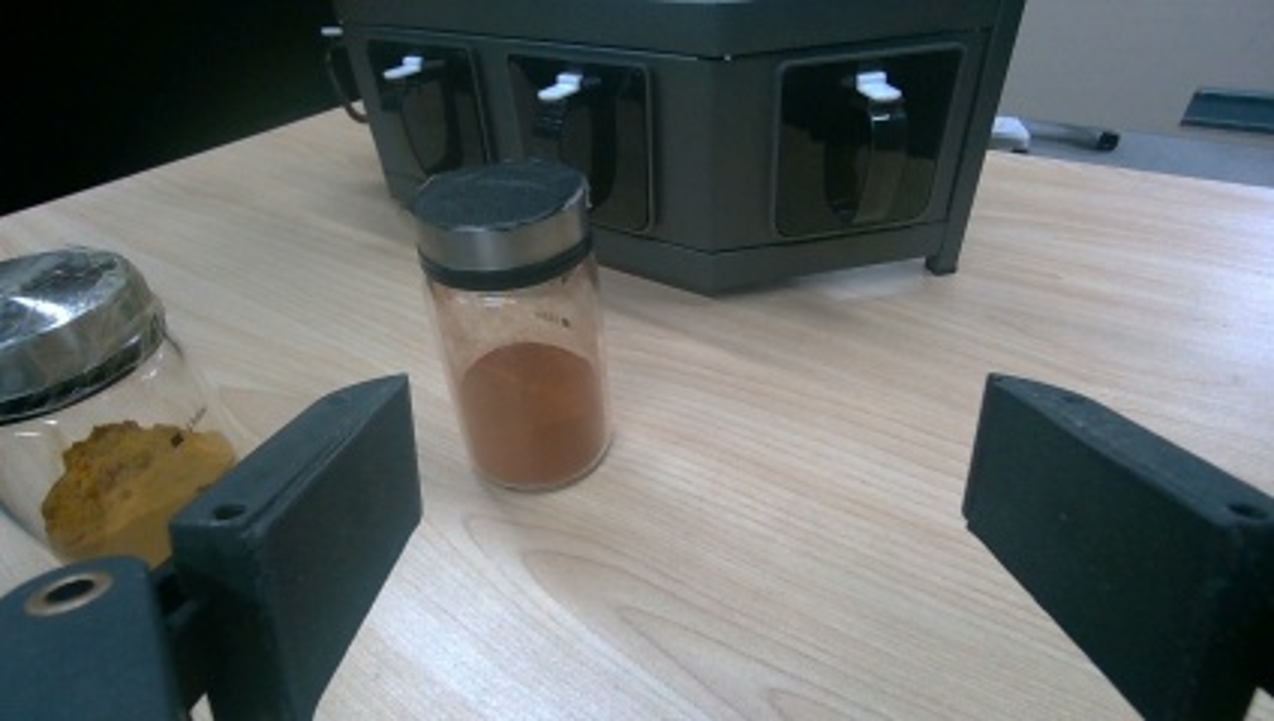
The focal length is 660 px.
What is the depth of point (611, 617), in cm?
23.5
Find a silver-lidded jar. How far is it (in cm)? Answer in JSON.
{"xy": [91, 398], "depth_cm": 19.5}
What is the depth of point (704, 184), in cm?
35.7
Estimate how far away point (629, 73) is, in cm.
34.4
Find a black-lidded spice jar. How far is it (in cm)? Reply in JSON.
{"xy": [515, 322], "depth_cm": 23.6}
